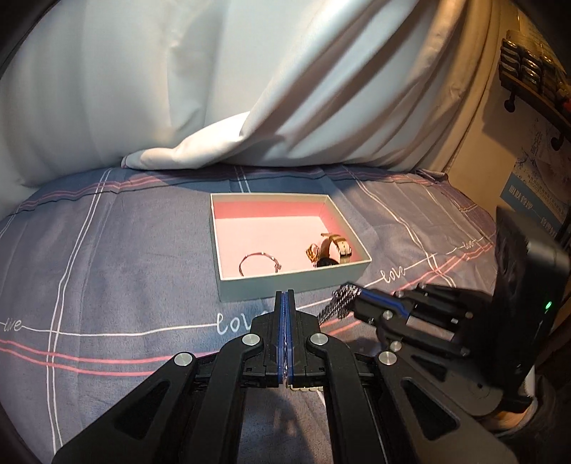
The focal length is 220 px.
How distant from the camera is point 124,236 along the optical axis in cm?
26.8

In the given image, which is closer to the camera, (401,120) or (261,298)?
(261,298)

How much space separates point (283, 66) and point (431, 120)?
1.878 feet

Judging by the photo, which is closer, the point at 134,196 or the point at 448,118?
the point at 134,196

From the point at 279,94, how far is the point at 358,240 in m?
0.236

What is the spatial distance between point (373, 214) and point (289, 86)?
31.0cm

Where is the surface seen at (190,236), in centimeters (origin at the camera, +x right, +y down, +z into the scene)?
(-13.9, -0.6, 29.9)

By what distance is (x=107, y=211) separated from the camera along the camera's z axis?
0.293 metres

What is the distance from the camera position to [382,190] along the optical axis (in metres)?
0.547

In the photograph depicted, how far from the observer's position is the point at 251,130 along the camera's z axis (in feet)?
0.937

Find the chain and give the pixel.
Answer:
(339,302)

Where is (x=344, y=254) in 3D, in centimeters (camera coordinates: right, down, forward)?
(7.7, 1.8, 27.6)

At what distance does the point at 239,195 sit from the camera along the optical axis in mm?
321

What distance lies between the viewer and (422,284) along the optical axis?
6.22 inches

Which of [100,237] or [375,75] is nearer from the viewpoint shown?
[100,237]

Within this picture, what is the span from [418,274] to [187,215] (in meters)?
0.414

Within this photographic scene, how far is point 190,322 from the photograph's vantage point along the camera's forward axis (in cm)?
21.0

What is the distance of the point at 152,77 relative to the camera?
249 mm
